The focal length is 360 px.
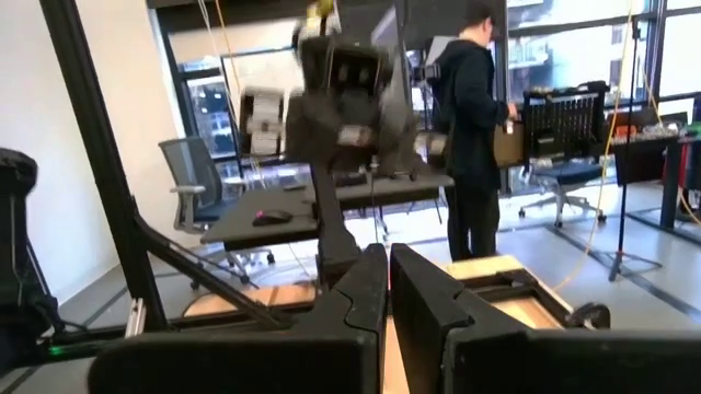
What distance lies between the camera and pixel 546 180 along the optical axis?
3163 mm

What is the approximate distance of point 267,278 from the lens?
2.79m

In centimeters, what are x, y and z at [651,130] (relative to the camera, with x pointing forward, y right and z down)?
(239.2, 200.0, -44.9)

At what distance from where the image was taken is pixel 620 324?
1.82 m

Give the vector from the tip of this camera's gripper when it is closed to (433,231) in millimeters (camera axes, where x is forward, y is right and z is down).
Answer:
(3133, 681, 300)

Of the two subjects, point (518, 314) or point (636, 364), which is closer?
point (636, 364)

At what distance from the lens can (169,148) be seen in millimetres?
2675

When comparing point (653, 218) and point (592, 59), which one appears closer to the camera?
point (653, 218)

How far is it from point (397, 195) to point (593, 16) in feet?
11.91

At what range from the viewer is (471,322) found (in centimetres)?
6.0

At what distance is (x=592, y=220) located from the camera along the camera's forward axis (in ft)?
10.06

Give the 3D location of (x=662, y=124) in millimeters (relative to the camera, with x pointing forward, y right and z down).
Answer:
(2482, 2153, -512)

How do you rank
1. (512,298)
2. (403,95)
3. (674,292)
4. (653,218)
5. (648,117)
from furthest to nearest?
(653,218) → (648,117) → (674,292) → (403,95) → (512,298)

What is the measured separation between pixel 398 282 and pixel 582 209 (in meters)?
3.81

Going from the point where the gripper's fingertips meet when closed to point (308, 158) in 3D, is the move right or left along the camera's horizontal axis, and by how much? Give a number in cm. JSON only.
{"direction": "left", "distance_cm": 5.2}

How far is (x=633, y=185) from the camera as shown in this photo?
351.5cm

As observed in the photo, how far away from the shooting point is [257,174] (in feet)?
11.14

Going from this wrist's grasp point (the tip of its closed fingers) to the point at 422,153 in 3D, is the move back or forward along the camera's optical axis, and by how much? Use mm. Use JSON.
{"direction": "forward", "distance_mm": 215}

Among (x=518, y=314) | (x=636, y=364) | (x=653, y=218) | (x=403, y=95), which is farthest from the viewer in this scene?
(x=653, y=218)

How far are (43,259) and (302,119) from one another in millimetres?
3301

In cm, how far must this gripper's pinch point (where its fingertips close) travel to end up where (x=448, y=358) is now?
5.3

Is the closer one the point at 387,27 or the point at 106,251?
the point at 387,27

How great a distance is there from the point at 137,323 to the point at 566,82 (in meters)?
4.04

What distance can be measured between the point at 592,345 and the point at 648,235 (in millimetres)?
3514

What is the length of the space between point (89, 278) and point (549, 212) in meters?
4.21

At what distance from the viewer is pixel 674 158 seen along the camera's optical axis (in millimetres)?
2619

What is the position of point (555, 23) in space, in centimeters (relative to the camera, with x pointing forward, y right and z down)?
(341.3, 192.6, -168.3)
